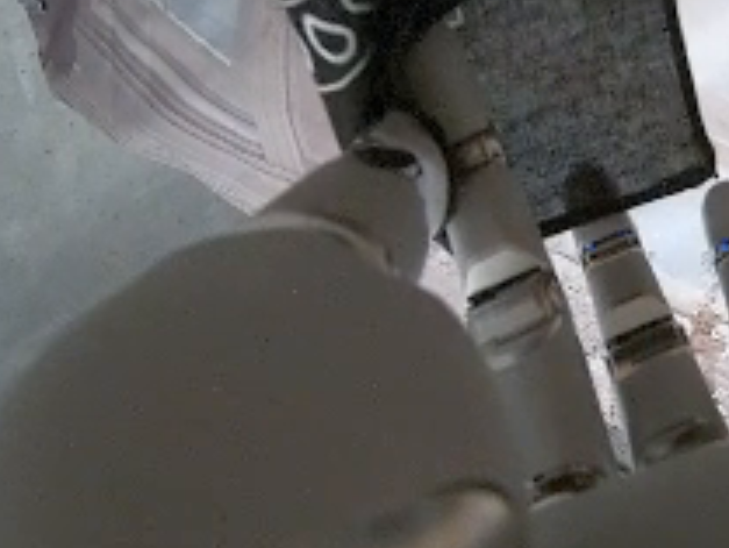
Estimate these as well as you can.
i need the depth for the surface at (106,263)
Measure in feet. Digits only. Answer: 4.4
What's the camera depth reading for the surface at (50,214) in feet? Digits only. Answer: 4.0
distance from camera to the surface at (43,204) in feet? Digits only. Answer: 3.9
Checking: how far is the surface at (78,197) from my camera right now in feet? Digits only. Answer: 4.0
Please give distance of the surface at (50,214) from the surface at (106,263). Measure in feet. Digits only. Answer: 0.5
